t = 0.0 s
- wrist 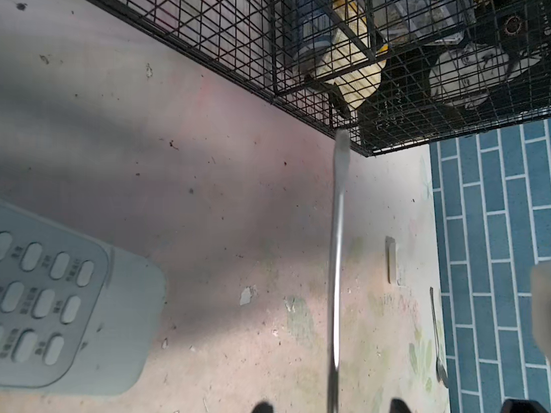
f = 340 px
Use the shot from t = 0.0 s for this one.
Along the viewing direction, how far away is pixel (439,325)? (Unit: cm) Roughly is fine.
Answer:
approximately 60 cm
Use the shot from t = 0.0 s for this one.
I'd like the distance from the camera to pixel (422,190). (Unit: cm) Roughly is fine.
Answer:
approximately 60 cm
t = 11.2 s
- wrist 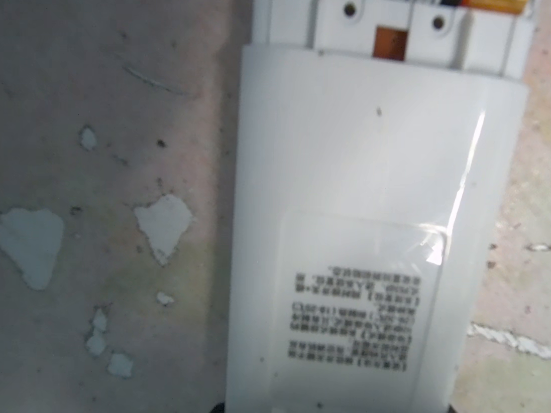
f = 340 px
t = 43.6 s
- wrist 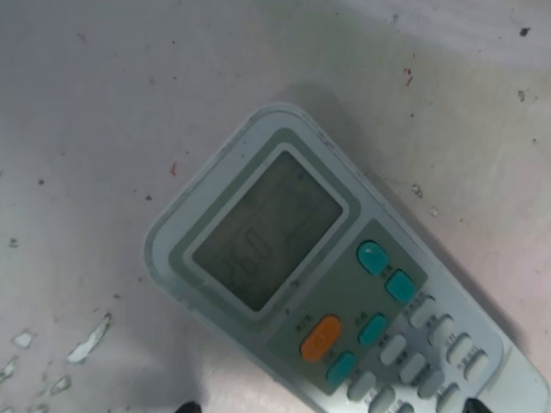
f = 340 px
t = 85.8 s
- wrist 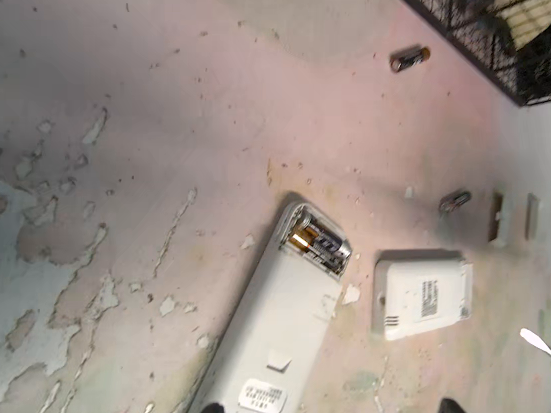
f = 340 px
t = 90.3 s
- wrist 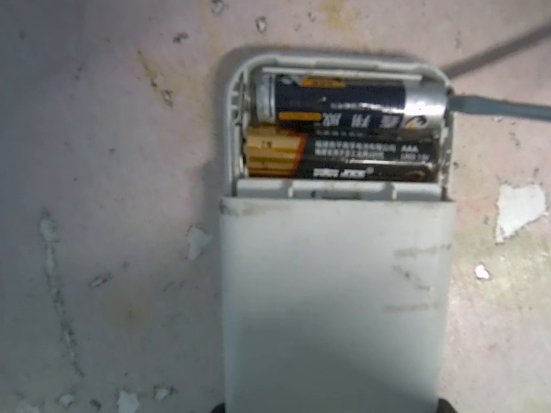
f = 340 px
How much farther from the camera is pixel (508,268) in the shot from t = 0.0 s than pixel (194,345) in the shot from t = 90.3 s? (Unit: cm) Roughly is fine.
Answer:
51 cm
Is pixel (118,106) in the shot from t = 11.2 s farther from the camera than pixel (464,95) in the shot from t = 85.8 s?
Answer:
no
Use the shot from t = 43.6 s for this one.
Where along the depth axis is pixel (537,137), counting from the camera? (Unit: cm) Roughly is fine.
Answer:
approximately 11 cm
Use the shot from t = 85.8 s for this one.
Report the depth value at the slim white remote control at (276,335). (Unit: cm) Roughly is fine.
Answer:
approximately 18 cm
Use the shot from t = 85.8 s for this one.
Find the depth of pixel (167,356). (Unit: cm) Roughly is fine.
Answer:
approximately 17 cm
